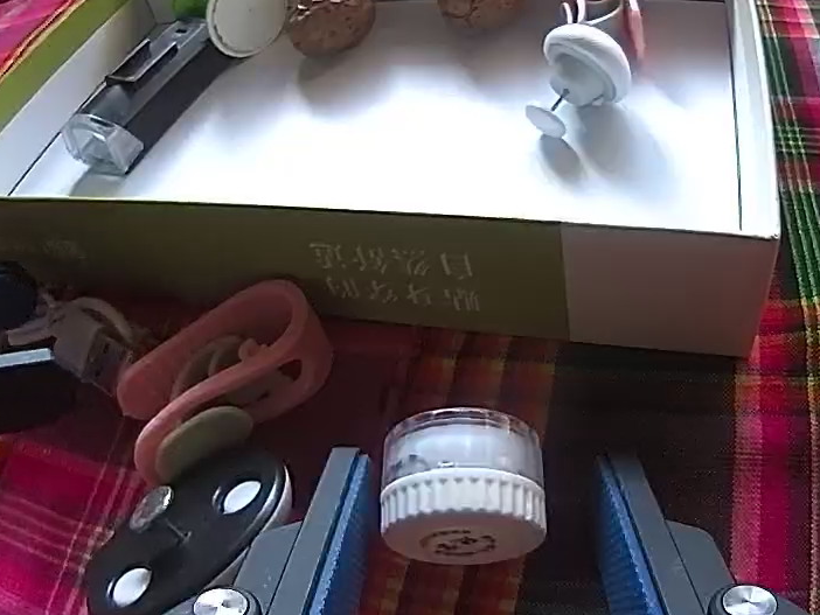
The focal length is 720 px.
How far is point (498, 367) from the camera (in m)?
0.147
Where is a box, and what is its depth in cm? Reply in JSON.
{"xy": [386, 176], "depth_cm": 18.9}
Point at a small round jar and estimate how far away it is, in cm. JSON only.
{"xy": [464, 472], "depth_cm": 10.7}
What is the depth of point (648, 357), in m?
0.143
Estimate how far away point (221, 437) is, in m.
0.135
